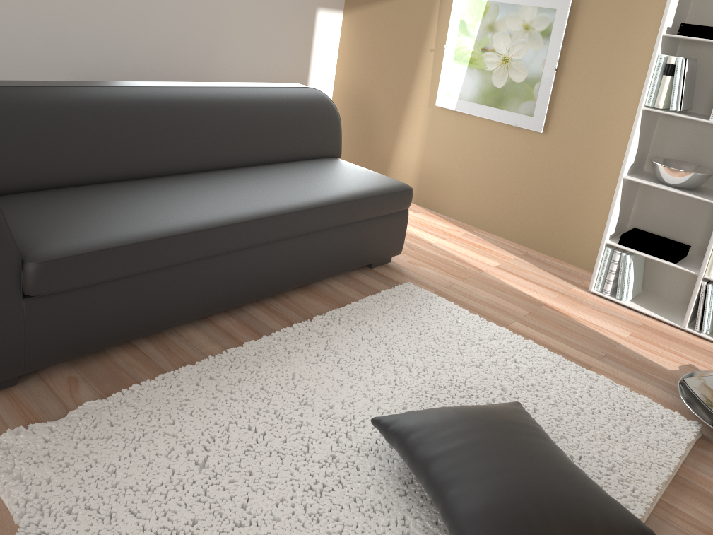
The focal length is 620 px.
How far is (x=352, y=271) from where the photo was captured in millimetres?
3314

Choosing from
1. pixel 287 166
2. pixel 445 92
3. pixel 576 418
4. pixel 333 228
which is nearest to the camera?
pixel 576 418

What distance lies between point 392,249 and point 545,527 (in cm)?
193

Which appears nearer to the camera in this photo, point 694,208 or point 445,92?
point 694,208

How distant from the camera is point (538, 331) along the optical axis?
2989 mm

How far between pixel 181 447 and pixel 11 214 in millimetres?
1021

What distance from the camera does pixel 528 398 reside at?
240 centimetres

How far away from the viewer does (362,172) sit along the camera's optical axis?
3.35 meters

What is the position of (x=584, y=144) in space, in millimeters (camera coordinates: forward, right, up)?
(3645, 1356, 730)

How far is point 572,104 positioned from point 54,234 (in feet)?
9.55

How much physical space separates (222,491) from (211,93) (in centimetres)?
195

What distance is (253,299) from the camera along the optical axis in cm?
273

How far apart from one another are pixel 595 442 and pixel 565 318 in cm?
103

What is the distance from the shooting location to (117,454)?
1.84 m

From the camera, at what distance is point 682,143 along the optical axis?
3.29 m

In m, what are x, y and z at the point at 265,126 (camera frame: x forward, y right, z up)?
(3.20, -0.48, 0.74)

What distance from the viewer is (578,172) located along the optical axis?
371cm

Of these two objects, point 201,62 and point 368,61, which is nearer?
point 201,62

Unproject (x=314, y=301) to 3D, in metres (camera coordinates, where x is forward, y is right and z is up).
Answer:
(2.94, -0.20, -0.15)

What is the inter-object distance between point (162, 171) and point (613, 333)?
2.27m

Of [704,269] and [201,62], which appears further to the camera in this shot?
[201,62]

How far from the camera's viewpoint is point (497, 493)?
1662 mm

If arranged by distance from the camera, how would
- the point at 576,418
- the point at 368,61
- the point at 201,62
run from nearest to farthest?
1. the point at 576,418
2. the point at 201,62
3. the point at 368,61
